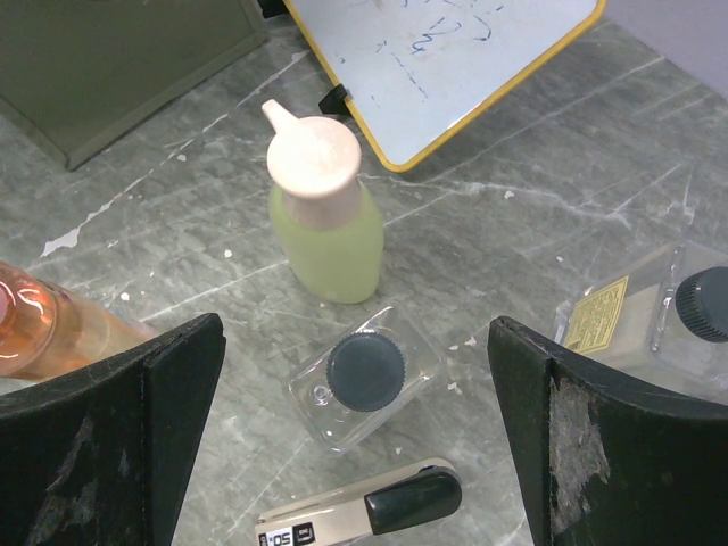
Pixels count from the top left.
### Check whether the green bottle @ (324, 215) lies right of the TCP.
No.

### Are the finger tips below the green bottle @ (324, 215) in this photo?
Yes.

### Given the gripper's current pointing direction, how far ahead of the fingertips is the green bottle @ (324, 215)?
9.5 cm.

